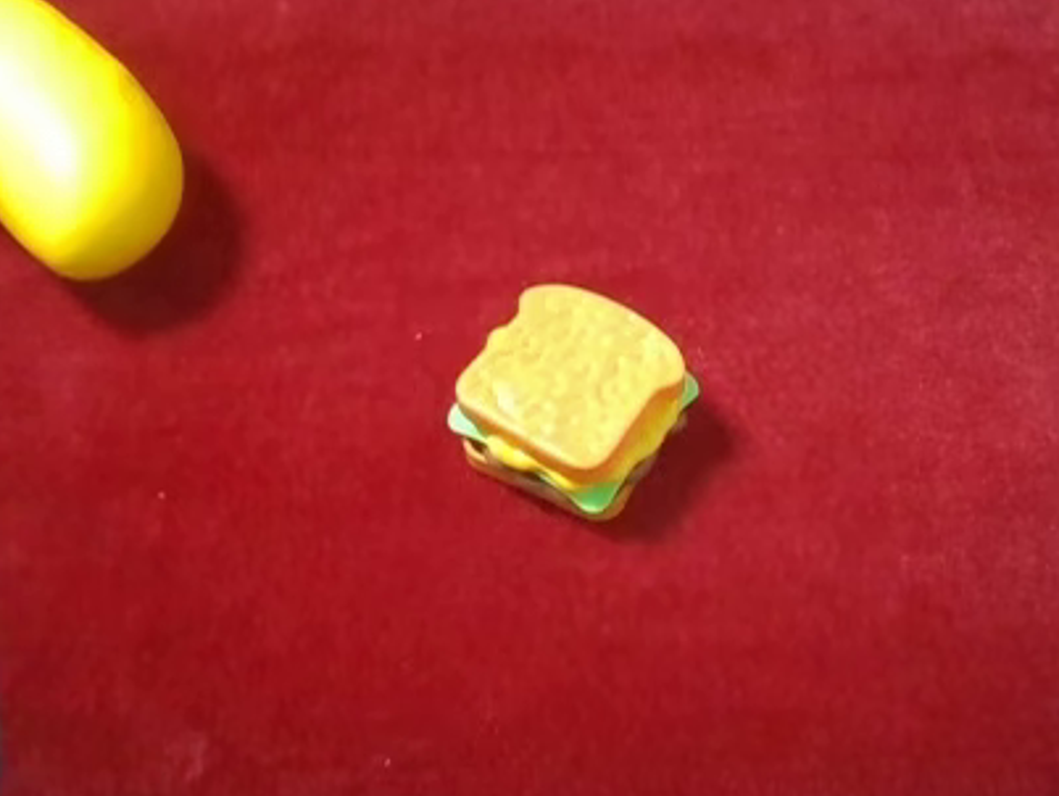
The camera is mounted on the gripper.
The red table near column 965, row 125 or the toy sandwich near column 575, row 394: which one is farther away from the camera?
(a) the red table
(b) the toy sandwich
(a) the red table
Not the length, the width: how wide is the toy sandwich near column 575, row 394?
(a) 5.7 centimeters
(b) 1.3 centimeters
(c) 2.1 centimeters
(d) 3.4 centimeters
(a) 5.7 centimeters
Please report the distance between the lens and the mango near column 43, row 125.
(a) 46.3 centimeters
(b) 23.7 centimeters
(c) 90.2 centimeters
(a) 46.3 centimeters
